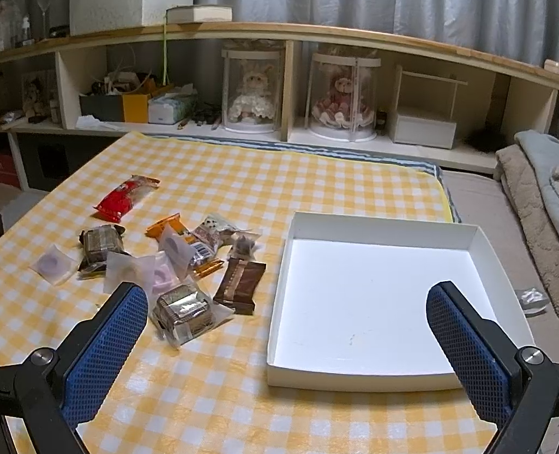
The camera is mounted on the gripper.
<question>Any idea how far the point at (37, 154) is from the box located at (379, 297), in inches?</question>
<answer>44.5 in</answer>
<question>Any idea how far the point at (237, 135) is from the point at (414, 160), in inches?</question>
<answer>16.9 in</answer>
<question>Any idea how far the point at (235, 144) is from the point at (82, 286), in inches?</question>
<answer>18.3 in</answer>
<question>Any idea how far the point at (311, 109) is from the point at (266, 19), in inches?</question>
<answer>12.9 in</answer>
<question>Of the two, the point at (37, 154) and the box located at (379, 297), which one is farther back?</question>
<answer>the point at (37, 154)</answer>
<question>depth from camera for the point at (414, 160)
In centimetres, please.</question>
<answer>73.2 cm</answer>
